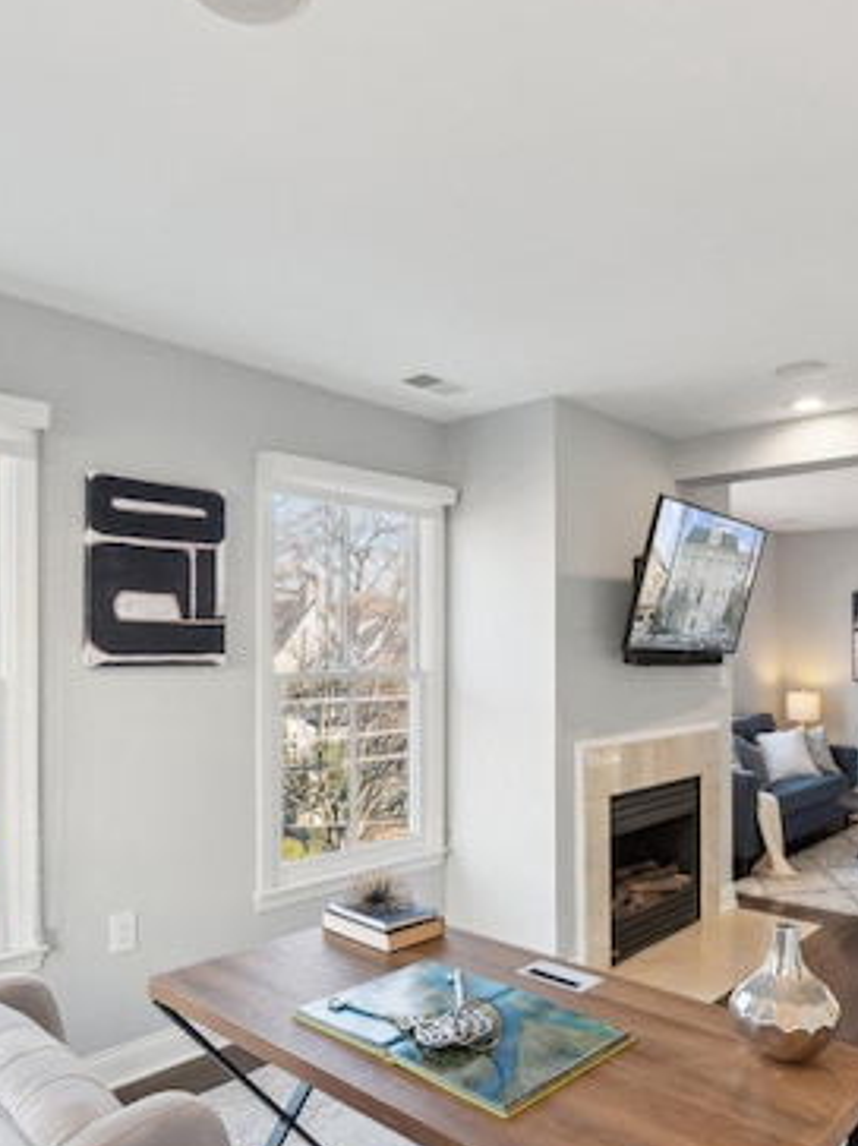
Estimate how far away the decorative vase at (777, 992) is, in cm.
131.5
